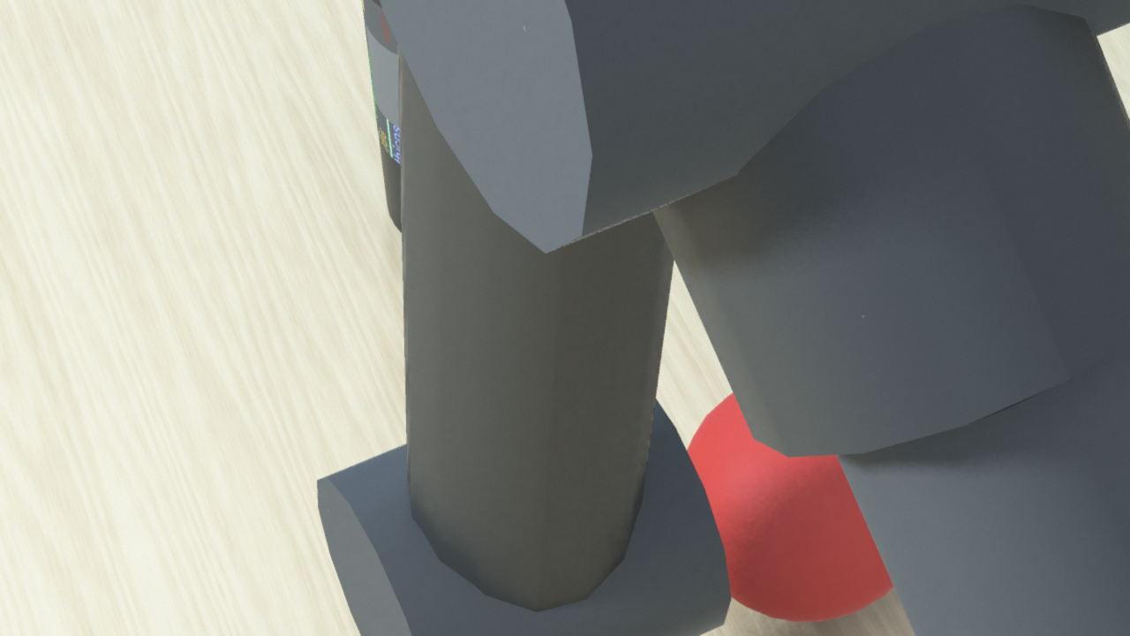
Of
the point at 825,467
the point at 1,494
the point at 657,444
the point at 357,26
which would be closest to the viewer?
the point at 657,444

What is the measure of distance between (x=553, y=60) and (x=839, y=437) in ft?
0.204

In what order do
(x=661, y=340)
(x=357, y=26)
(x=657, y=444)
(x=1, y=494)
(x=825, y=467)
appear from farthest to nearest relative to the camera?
(x=357, y=26)
(x=1, y=494)
(x=825, y=467)
(x=657, y=444)
(x=661, y=340)

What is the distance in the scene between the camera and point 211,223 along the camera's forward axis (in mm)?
996

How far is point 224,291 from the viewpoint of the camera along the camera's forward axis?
0.974 metres

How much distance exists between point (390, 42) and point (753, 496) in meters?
0.205

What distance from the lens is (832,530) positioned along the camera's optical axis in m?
0.823

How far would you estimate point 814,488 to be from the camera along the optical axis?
0.823 meters

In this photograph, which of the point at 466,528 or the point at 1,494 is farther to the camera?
the point at 1,494

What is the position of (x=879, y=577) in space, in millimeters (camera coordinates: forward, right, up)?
(837, 97, -80)

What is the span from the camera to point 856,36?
0.995ft

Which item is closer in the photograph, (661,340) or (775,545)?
(661,340)

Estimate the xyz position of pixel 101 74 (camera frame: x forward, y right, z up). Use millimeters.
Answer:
(1048, -180, 94)

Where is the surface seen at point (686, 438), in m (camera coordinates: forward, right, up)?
(0.924, 0.041, -0.041)

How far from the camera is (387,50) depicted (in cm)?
91.4

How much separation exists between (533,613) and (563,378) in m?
0.112

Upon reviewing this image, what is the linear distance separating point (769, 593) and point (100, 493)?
23.6 centimetres

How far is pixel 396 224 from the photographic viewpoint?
38.96 inches

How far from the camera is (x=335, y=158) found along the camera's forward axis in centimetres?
101.5

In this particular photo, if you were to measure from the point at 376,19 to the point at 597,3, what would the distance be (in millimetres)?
628

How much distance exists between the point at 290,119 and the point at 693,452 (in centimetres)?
25.8

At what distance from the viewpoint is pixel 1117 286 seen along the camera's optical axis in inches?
12.61

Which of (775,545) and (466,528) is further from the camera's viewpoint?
(775,545)
